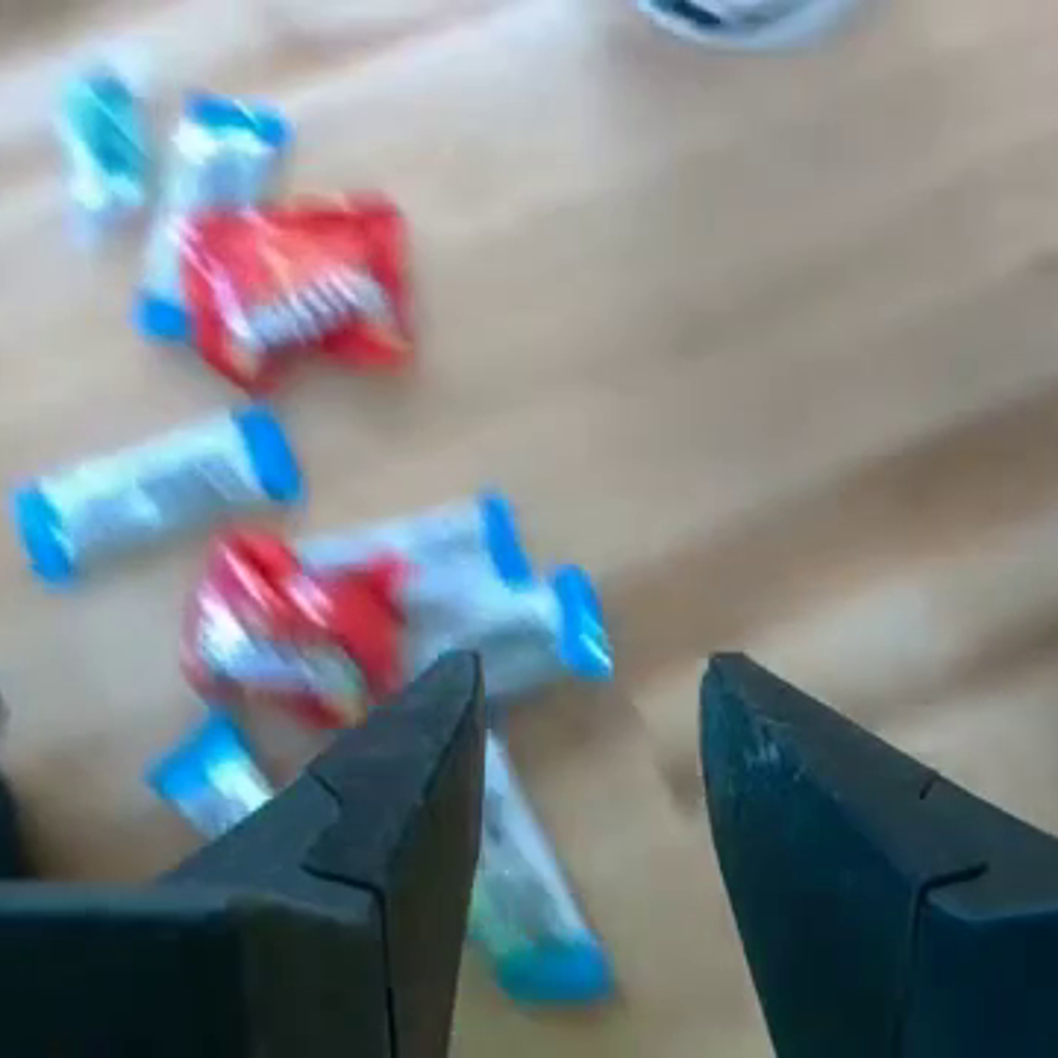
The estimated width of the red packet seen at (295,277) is 7.8 cm.
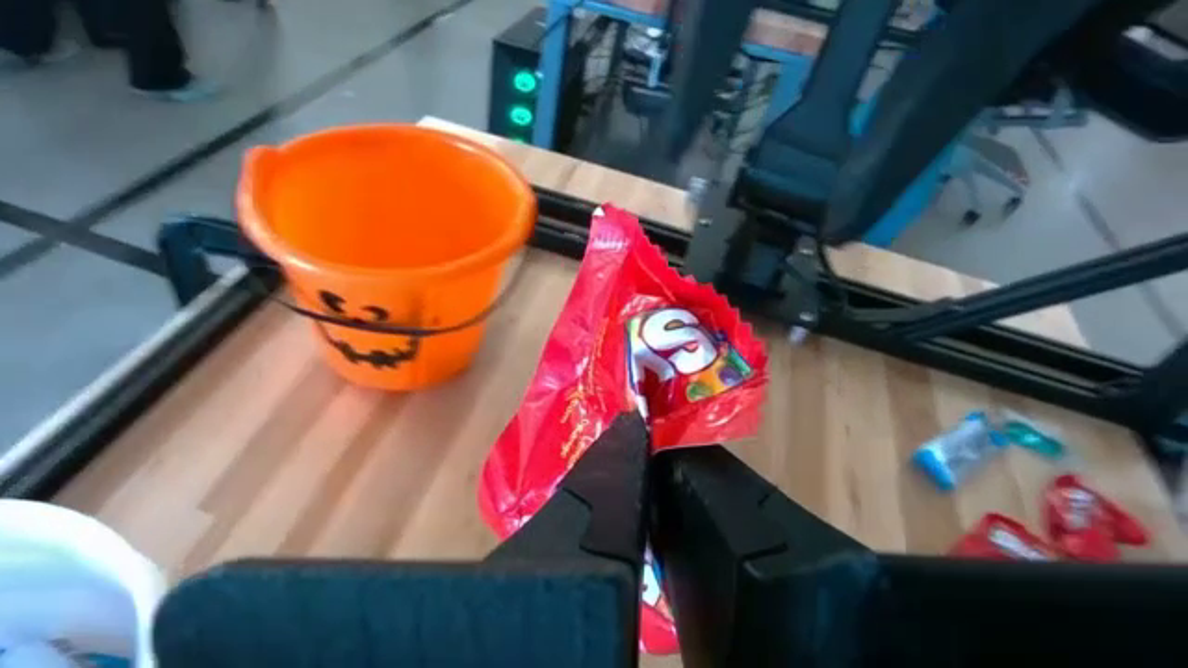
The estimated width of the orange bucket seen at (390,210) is 15.7 cm.
